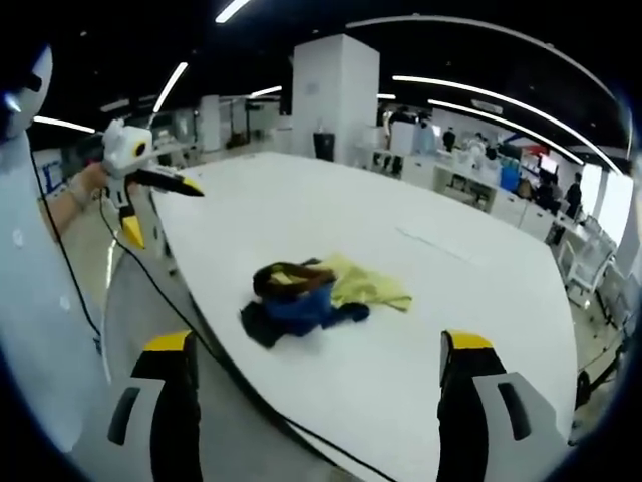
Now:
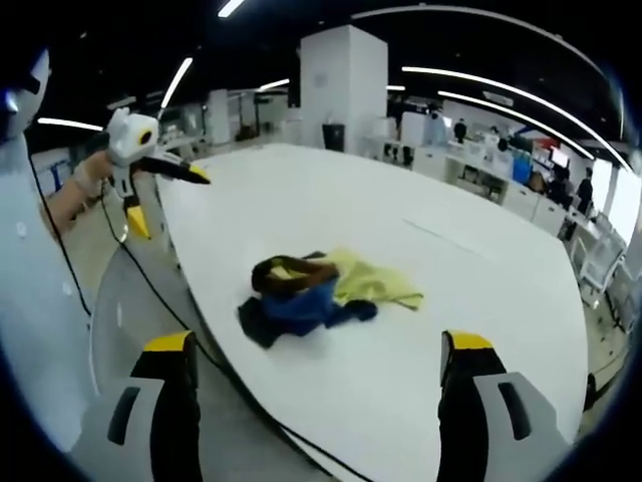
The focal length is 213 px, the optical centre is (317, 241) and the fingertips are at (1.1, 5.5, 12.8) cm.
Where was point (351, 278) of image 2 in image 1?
[346, 282]
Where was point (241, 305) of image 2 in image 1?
[243, 309]
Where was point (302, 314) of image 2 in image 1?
[303, 315]
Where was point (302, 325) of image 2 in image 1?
[302, 326]
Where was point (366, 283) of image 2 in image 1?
[359, 287]
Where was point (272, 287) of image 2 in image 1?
[274, 292]
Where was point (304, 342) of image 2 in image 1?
[303, 342]
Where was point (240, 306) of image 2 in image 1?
[242, 310]
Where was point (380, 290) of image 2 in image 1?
[372, 293]
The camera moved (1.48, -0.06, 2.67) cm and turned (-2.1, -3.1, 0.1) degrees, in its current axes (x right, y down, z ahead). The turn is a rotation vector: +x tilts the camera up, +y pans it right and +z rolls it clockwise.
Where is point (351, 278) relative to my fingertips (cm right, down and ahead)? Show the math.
Same point in image 1: (346, 282)
Lens distortion: small
With the camera's turn undone = (346, 282) rotated by (2.1, 3.1, -0.1) degrees = (358, 274)
Shift in x = 358 - 351 = 7 px, too small to triangulate
Estimated depth ≈ 33.5 cm
Right of the camera ≈ 5.5 cm
Down from the camera ≈ 6.0 cm
From the fingertips = (right, down, depth) - fingertips = (5.5, 6.0, 33.5) - (1.1, 5.5, 12.8) = (4.4, 0.5, 20.7) cm
If I closed now, would that point be between the fingertips? no
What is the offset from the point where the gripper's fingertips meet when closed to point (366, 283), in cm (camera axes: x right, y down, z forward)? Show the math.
Same point in image 1: (359, 287)
Lens distortion: small
With the camera's turn undone = (359, 287) rotated by (2.1, 3.1, -0.1) degrees = (371, 279)
Shift in x = 371 - 366 = 5 px, too small to triangulate
Estimated depth ≈ 33.0 cm
Right of the camera ≈ 7.9 cm
Down from the camera ≈ 6.8 cm
From the fingertips = (right, down, depth) - fingertips = (7.9, 6.8, 33.0) - (1.1, 5.5, 12.8) = (6.8, 1.3, 20.2) cm
If I closed now, would that point be between the fingertips? no
